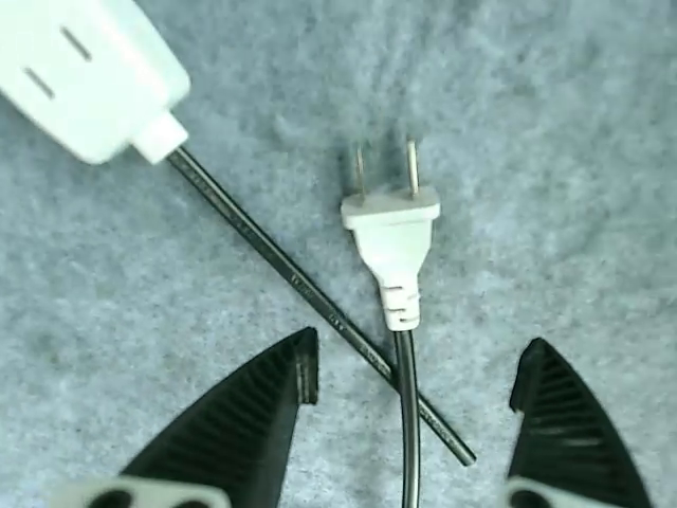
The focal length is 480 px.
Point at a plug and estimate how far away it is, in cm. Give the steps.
Position in the image: (391, 224)
Opposite edges: (359, 250), (438, 216)
Size in pixels = sqrt((438 - 359)**2 + (250 - 216)**2) = 86 px
True size ~ 2.1 cm
Depth = focal length * true size / size in pixels = 480 * 2.1 / 86 = 11.7 cm
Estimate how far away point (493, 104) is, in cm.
11.5
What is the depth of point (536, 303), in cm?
13.8
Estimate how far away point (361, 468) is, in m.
0.165
